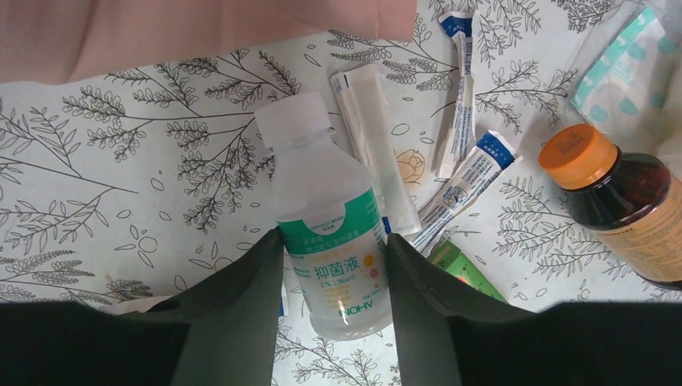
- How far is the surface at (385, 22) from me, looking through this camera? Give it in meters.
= 0.130
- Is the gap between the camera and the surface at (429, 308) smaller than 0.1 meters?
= yes
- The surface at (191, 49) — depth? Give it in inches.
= 5.6
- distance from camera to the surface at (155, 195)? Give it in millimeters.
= 161
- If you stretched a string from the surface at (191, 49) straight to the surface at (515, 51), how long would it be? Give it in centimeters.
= 15.7
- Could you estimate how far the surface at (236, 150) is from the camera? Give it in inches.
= 6.4
